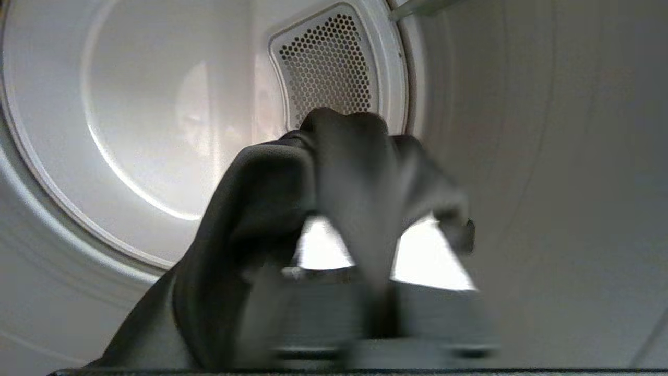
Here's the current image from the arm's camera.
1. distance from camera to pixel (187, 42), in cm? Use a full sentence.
The camera is separated from pixel (187, 42) by 53.7 centimeters.
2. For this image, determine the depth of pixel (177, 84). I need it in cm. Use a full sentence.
Pixel (177, 84) has a depth from the camera of 54.7 centimeters.
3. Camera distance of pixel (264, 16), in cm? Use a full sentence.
Pixel (264, 16) has a depth from the camera of 54.9 centimeters.
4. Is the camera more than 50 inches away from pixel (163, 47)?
no
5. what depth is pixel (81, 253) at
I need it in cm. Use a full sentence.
Along the camera's viewing axis, pixel (81, 253) is 49.5 centimeters out.
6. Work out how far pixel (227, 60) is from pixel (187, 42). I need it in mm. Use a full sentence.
distance from pixel (227, 60) to pixel (187, 42) is roughly 65 millimeters
